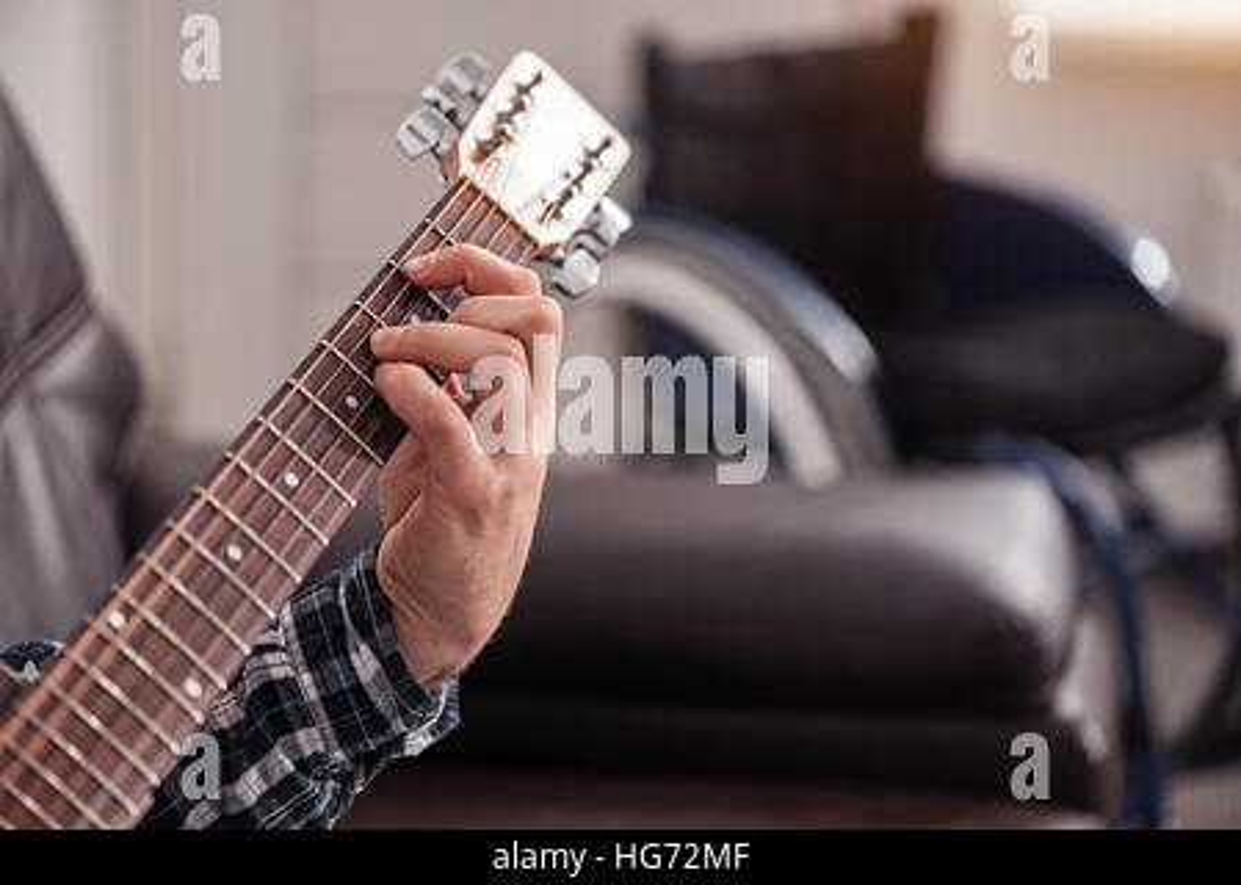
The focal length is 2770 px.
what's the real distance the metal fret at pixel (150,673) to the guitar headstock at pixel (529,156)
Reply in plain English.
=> Approximately 27.5 centimetres.
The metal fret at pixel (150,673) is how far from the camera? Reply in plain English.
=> Looks like 96.5 centimetres.
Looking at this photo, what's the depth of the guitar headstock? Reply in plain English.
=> Roughly 111.1 centimetres from the viewpoint.
